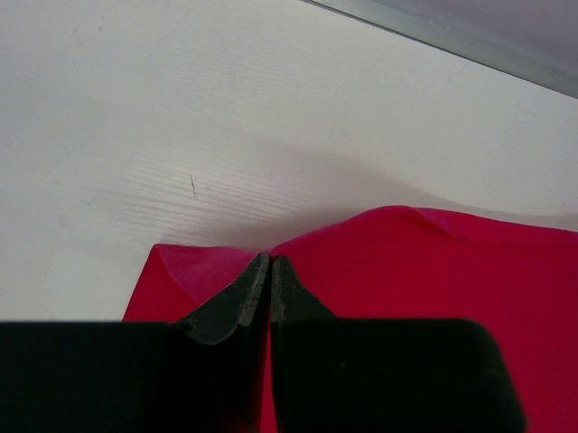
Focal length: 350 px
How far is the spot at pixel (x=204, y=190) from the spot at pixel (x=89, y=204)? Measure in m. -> 0.09m
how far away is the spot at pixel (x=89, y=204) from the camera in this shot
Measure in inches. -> 11in
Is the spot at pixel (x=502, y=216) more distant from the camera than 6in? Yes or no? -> Yes
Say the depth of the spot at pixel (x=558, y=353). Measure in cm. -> 35cm
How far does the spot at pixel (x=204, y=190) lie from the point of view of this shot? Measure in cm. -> 30cm
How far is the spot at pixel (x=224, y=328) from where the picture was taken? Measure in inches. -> 3in
